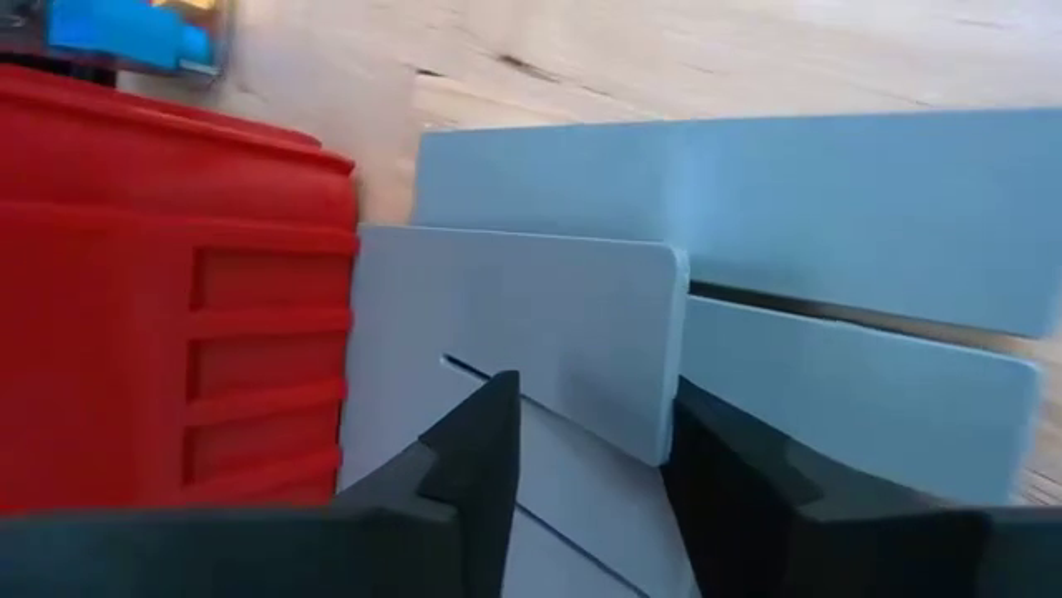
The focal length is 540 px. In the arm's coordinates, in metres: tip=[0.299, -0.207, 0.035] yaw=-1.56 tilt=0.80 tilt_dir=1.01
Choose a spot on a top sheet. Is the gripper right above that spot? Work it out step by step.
Top sheet: at (531, 316)
Where the gripper would land: (589, 391)
Offset right in the image ≈ -0.017 m
Offset up in the image ≈ 0.015 m
Image right, in the arm's axes = (cos(yaw), sin(yaw)) = (cos(-1.56), sin(-1.56)) = (0.011, -1.000)
Image up, in the arm's axes = (-sin(yaw), cos(yaw)) = (1.000, 0.011)
Move = offset right * image right + offset up * image up = -0.017 * (0.011, -1.000) + 0.015 * (1.000, 0.011) = (0.015, 0.017) m
New position = tip + move = (0.299, -0.207) + (0.015, 0.017) = (0.314, -0.190) m
Distance to move = sqrt(0.015^2 + 0.017^2) = 0.023 m
Lined up (within 0.02 m)? 0.023 >= 0.02, so no
